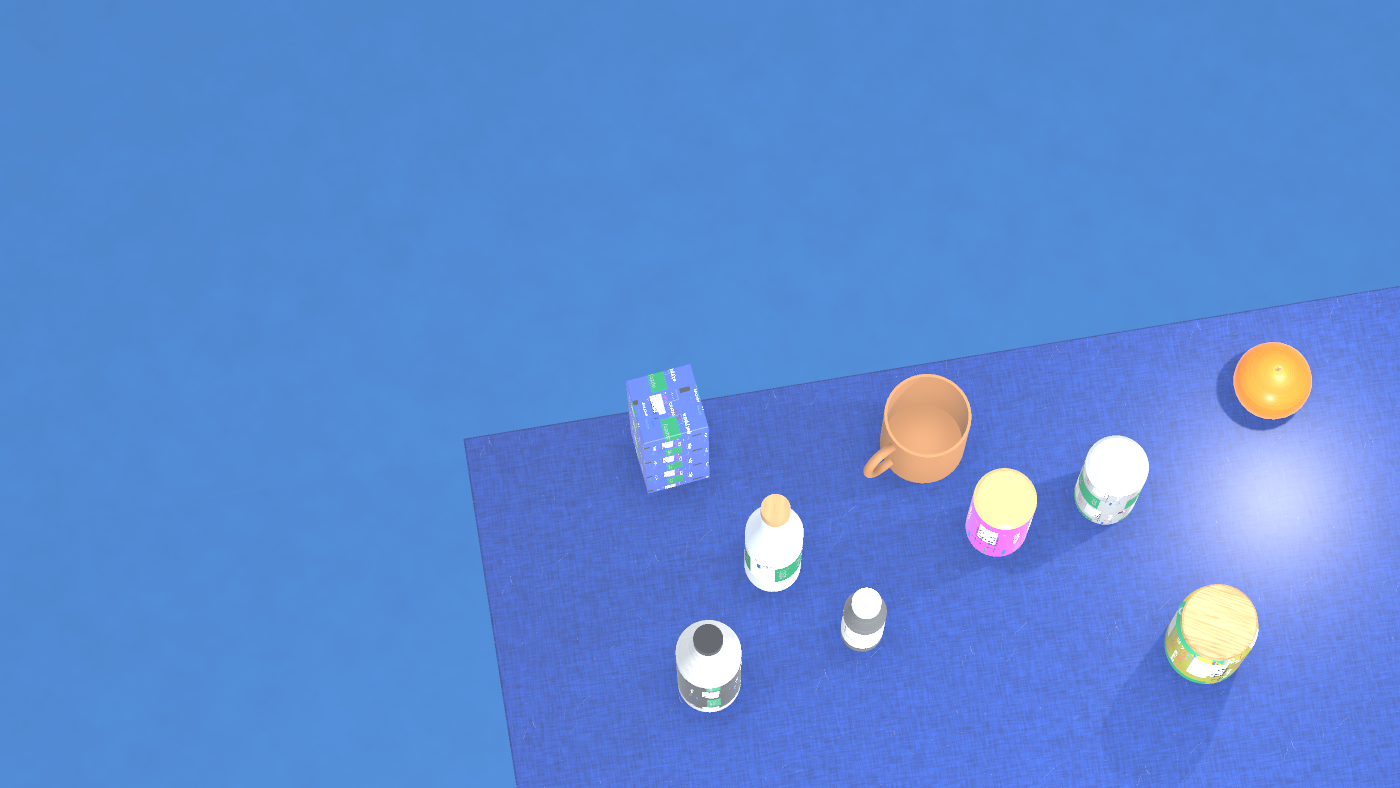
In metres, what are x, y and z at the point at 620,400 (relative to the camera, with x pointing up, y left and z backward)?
(-0.009, 0.110, -4.410)

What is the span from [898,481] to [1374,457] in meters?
0.514

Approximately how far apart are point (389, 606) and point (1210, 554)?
4.395ft

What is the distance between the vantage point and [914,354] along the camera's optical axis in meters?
4.426

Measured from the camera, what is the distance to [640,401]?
3.261 meters

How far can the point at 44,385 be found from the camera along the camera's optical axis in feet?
14.512

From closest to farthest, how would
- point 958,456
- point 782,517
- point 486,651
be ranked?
1. point 782,517
2. point 958,456
3. point 486,651

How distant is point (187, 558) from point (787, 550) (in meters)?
1.347

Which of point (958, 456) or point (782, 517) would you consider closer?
point (782, 517)

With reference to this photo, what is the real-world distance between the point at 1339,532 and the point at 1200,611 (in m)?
0.237

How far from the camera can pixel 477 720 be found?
14.042 ft

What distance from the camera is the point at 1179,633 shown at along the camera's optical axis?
327.8cm

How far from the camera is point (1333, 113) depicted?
452.6 cm

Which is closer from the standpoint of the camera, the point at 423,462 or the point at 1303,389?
the point at 1303,389

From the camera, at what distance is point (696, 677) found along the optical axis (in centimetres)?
322.0

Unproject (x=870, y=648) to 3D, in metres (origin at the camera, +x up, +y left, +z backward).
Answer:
(-0.269, -0.180, -3.371)

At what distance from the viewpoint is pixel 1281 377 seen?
3.384 meters

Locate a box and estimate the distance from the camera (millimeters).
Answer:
(668, 428), 3252 millimeters
